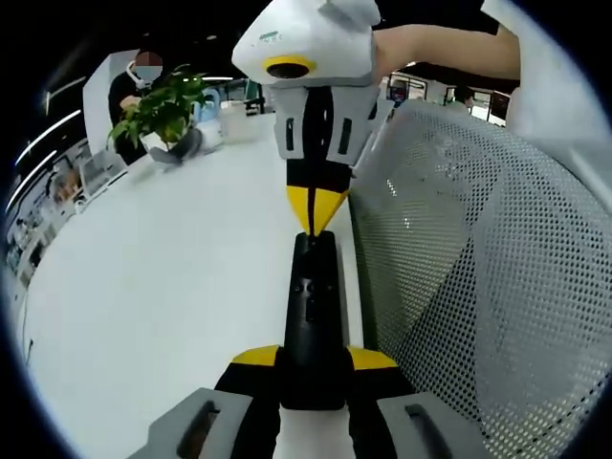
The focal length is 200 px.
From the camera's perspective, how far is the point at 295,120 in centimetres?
12.8

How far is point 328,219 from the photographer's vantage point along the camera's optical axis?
162mm

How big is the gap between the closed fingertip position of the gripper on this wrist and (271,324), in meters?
0.035

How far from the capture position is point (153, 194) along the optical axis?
32.1cm

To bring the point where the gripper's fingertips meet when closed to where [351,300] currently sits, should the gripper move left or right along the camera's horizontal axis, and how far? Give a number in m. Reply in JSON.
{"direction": "right", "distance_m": 0.029}

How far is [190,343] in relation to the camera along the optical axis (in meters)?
0.121

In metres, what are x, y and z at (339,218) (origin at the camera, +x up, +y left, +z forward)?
(0.033, -0.027, 0.232)

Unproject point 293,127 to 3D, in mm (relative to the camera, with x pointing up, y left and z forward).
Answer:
(91, 18, 134)

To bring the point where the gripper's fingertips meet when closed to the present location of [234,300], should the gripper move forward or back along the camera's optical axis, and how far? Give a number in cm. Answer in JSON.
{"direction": "forward", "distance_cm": 2.9}

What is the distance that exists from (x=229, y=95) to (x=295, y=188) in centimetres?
700.8

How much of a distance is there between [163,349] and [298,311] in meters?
0.120

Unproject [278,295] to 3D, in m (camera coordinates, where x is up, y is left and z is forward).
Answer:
(-0.039, 0.031, 0.158)

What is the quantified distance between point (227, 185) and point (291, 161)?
0.216 m

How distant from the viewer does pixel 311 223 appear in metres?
0.170

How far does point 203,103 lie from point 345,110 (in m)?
0.584

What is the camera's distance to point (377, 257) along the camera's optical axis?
0.647 ft

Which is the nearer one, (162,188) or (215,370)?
(215,370)

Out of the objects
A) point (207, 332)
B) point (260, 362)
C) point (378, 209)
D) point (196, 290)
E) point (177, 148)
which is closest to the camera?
point (260, 362)

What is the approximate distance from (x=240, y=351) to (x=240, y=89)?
7.069 metres

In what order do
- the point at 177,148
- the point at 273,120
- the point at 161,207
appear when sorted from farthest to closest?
1. the point at 273,120
2. the point at 177,148
3. the point at 161,207

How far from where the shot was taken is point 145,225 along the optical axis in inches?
9.41

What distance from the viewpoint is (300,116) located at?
126mm

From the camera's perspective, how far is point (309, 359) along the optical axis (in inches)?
4.05

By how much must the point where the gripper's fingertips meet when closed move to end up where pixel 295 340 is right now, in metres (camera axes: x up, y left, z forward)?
(-0.007, 0.010, -0.011)

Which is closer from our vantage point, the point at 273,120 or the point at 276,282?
the point at 276,282

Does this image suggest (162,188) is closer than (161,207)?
No

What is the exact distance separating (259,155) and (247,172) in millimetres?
108
